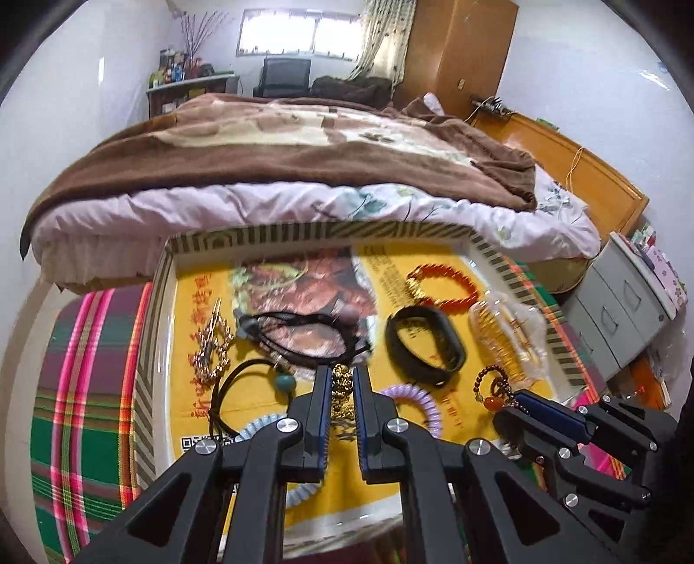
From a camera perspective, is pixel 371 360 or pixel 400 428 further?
pixel 371 360

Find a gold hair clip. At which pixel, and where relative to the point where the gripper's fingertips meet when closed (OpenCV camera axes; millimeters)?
(212,342), offset (-90, -8, 36)

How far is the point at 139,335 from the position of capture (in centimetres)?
16.3

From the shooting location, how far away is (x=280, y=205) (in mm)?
420

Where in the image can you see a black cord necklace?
(299, 334)

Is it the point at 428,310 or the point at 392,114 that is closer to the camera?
the point at 428,310

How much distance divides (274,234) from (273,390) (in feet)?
0.447

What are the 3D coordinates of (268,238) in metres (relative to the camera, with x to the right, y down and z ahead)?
(-0.068, -0.058, 0.227)

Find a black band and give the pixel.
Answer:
(423, 342)

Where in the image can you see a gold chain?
(342, 378)

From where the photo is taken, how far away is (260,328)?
173mm

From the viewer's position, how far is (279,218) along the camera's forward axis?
16.61 inches

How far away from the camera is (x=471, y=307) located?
226 millimetres

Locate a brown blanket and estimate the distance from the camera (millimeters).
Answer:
(282, 152), 564 millimeters

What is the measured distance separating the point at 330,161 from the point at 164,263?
20.04 inches

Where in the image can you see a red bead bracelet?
(446, 282)

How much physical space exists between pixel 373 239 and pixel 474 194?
56.0 cm

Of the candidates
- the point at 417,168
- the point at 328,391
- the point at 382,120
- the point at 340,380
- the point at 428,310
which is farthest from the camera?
the point at 382,120

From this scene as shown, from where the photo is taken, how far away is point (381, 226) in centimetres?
25.6

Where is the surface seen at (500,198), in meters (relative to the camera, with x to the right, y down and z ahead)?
(0.493, -0.332, 0.688)

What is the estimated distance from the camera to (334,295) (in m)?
0.217

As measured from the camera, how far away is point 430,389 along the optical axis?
0.174m

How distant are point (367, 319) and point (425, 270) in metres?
0.094
